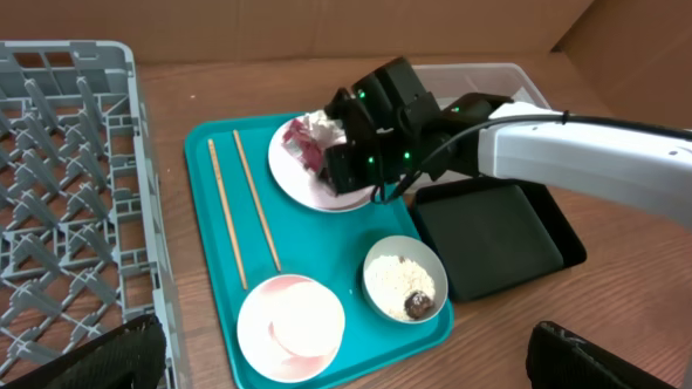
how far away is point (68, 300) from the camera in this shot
That's 41.3 cm.

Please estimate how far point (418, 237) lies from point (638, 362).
Around 40.2 cm.

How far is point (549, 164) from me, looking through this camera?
Point (549, 164) sits about 31.9 cm away.

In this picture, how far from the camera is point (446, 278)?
Looks like 51.7 cm.

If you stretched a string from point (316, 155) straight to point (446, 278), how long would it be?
Around 26.3 cm.

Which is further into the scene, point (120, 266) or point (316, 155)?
Probably point (316, 155).

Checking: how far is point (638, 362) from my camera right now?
Somewhere near 58.3 cm.

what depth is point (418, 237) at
Point (418, 237) sits about 57.6 cm away.

